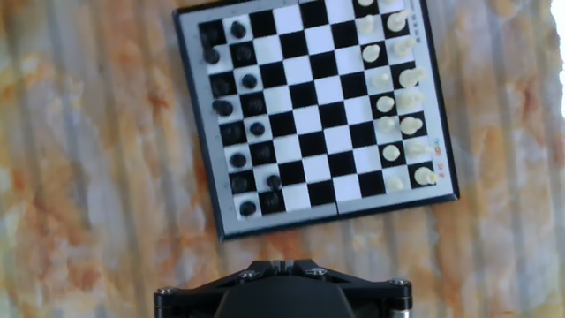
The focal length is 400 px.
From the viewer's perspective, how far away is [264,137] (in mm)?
353

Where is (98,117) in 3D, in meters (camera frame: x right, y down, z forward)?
(-0.172, -0.044, 0.368)

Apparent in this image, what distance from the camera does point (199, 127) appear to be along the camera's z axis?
0.35 metres

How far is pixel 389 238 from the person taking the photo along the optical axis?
0.37 metres

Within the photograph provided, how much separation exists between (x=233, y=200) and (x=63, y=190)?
0.527 ft

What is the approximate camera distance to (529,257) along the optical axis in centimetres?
37.4

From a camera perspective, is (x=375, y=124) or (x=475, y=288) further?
(x=475, y=288)

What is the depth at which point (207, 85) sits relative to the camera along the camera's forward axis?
350mm

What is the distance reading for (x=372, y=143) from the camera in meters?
0.35

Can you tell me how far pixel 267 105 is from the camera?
352 mm

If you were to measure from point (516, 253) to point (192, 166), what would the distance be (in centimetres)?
31.3

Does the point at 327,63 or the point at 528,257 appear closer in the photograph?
the point at 327,63

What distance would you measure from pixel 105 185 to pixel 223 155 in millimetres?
117

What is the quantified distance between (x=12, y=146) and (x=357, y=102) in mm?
318

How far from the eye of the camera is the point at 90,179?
1.215ft

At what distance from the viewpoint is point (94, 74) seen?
0.37m

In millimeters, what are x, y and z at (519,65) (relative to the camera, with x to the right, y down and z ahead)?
(213, -90, 365)

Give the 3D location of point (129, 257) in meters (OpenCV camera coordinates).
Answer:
(-0.146, 0.087, 0.374)

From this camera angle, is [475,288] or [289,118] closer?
[289,118]

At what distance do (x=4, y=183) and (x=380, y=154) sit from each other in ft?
1.14

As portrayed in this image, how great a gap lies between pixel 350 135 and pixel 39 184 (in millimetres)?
290
